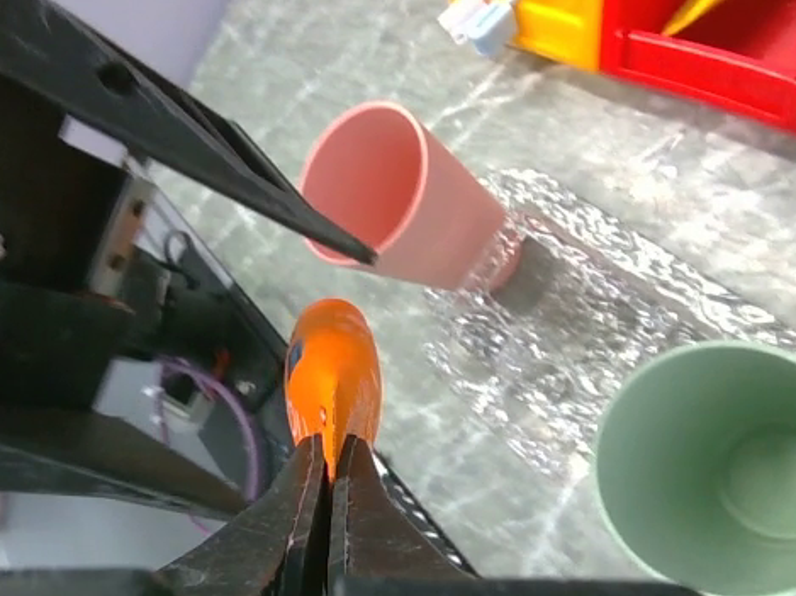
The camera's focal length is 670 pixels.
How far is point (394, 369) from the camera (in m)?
0.48
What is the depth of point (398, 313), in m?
0.49
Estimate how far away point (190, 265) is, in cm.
64.6
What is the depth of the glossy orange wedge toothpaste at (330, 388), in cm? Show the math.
Real size ≈ 2.5 cm
Endpoints: (285, 388), (381, 388)
Size in the image = 381 - 285 = 96 px
Distance = focal length · real size / size in the image = 670 · 2.5 / 96 = 17.4 cm
